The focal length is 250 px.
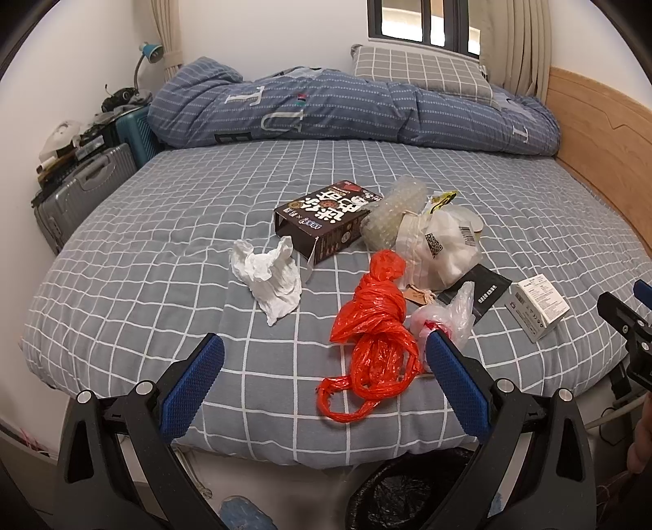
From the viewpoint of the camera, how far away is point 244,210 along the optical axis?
0.439 m

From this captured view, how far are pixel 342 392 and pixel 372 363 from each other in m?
0.041

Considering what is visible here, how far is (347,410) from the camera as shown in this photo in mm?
198

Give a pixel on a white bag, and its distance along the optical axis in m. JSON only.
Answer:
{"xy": [442, 249], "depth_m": 0.262}

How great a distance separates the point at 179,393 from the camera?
69 mm

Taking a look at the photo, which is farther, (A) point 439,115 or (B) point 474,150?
(B) point 474,150

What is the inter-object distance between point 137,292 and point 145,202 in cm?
35.9

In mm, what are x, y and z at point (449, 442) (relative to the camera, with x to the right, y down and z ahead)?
(128, 177, 186)

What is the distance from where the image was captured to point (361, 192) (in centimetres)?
38.1

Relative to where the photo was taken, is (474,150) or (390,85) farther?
(474,150)

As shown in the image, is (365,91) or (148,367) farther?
(365,91)

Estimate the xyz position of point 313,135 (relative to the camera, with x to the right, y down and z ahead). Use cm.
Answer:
(-3.5, -45.9, 78.5)

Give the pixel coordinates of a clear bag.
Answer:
[444, 318]

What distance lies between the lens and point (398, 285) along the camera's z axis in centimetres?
30.3

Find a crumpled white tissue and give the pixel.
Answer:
(271, 279)

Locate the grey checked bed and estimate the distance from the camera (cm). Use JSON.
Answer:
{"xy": [163, 253], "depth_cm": 35.1}

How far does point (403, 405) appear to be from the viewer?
0.647 ft

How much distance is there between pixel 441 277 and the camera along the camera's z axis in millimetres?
272

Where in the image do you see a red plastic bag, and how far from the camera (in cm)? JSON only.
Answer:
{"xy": [373, 326], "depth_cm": 20.7}

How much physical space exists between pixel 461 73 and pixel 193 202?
3.748ft

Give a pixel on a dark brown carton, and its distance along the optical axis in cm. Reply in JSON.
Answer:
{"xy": [326, 222], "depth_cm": 31.8}

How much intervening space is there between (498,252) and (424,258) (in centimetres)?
17.8

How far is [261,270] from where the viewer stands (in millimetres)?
254
